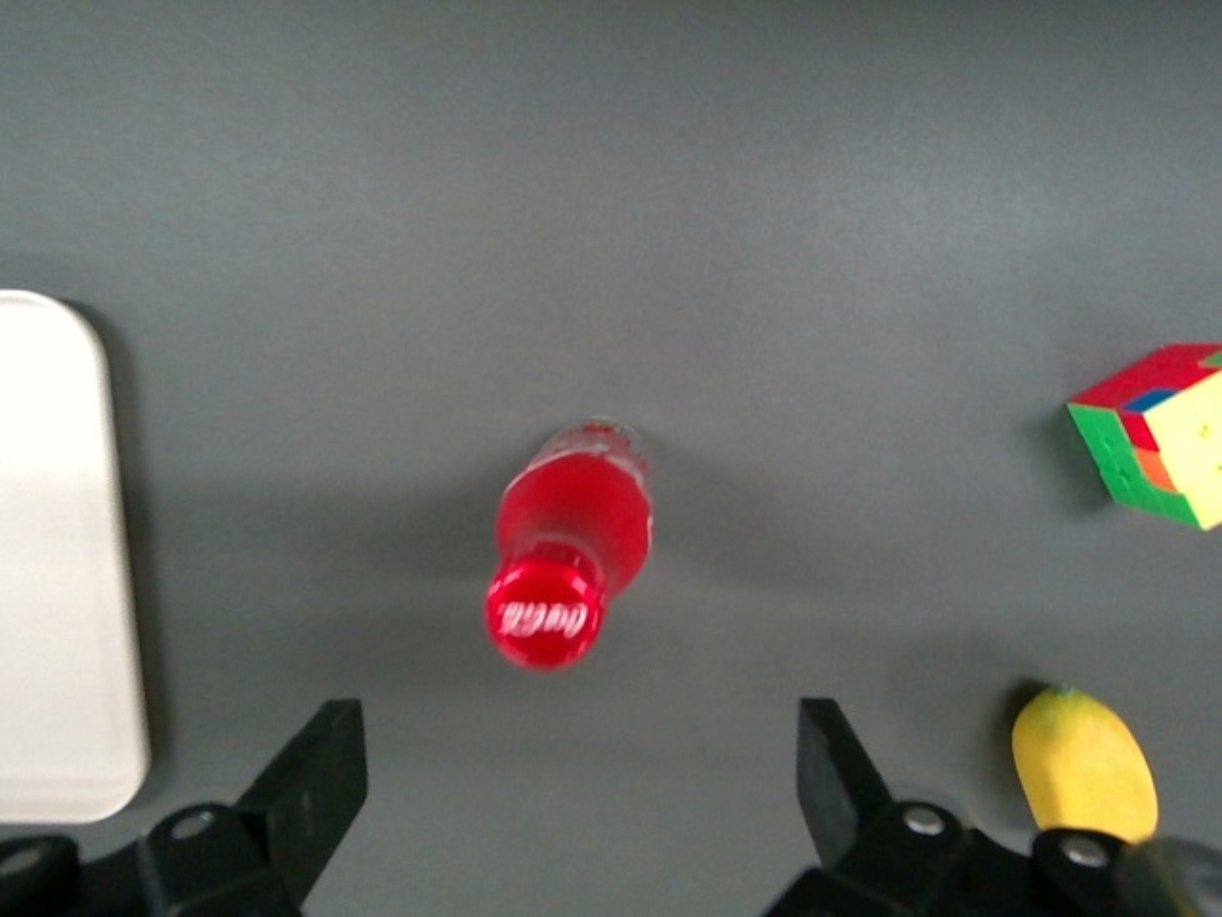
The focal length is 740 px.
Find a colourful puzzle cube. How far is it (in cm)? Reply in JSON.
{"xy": [1148, 421], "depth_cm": 29.3}
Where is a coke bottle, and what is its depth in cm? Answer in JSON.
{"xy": [575, 520], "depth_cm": 20.0}
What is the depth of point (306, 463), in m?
0.351
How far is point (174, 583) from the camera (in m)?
0.361
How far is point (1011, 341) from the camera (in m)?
0.341
